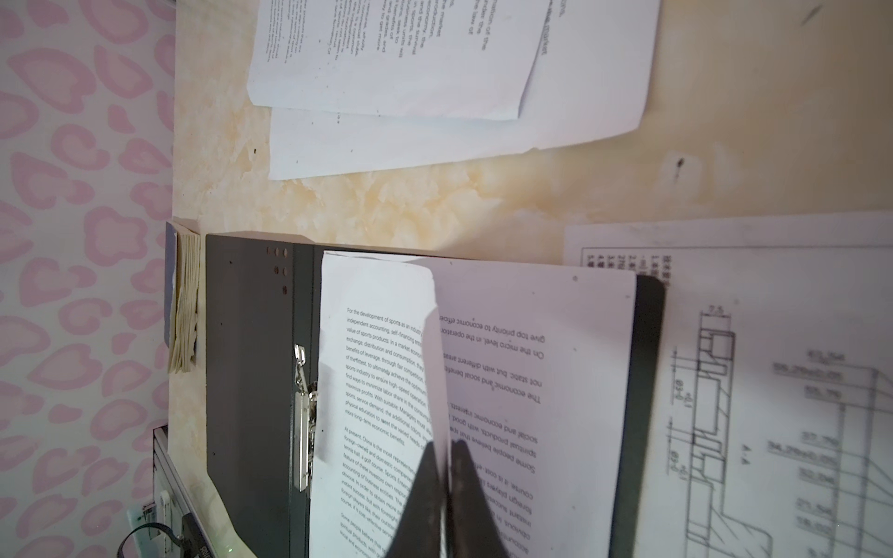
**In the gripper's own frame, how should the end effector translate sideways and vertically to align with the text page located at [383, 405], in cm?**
left: 3.8 cm, down: 7.4 cm

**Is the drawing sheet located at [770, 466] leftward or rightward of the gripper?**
right

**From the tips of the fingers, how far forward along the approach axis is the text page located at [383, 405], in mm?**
87 mm

